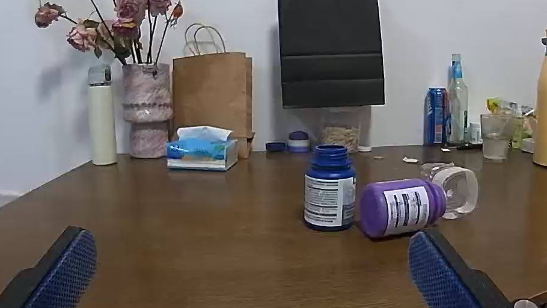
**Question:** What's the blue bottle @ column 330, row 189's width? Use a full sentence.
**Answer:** The blue bottle @ column 330, row 189 is approximately 62 millimeters in width.

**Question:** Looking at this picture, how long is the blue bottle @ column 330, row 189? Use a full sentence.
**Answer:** The estimated length of the blue bottle @ column 330, row 189 is 105 millimeters.

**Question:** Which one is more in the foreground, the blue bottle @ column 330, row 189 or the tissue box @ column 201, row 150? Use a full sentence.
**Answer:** Of the tissue box @ column 201, row 150 and the blue bottle @ column 330, row 189, the one nearer the lens is the blue bottle.

